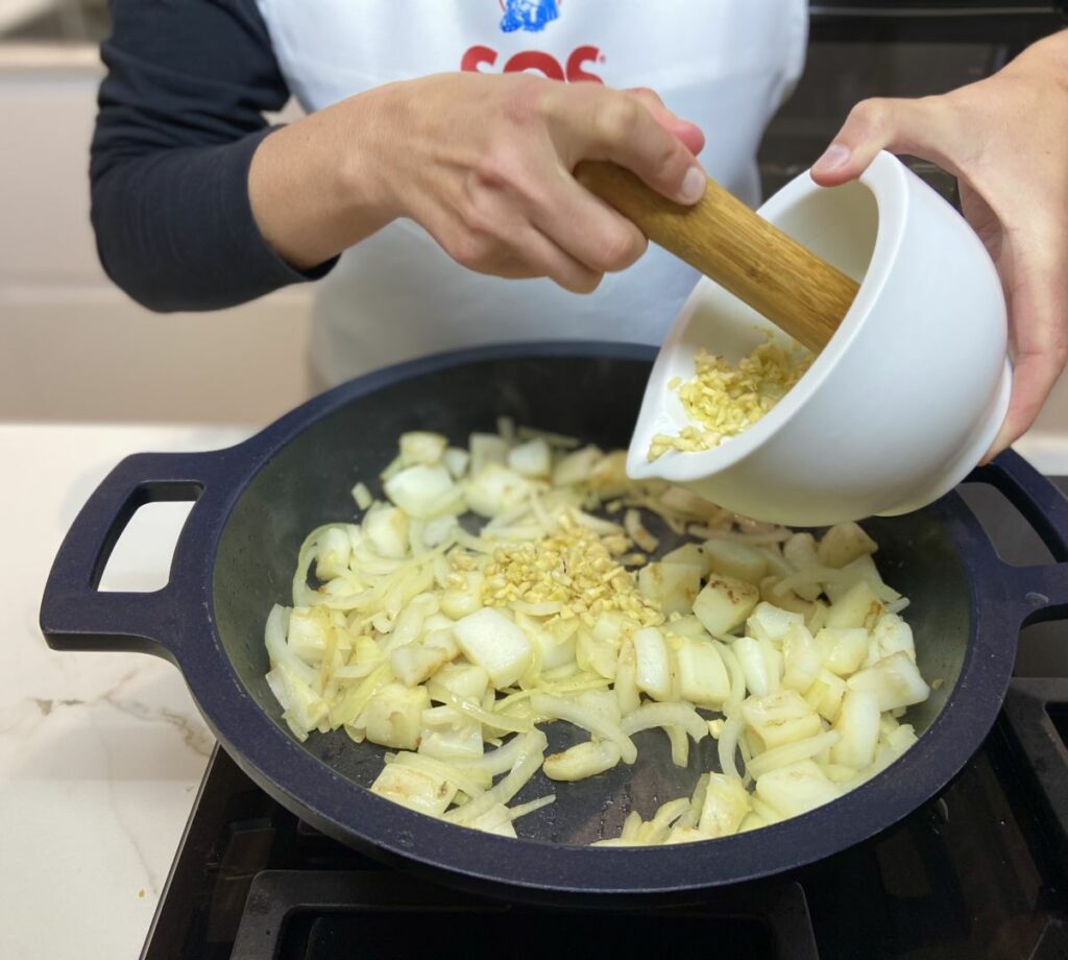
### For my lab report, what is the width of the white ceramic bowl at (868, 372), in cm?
13.2 cm

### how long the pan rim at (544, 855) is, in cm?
26.4 cm

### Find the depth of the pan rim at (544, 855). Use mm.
504 mm

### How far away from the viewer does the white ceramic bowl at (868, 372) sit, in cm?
53.3 cm

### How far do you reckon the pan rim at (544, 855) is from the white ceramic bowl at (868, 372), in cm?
19.8 cm

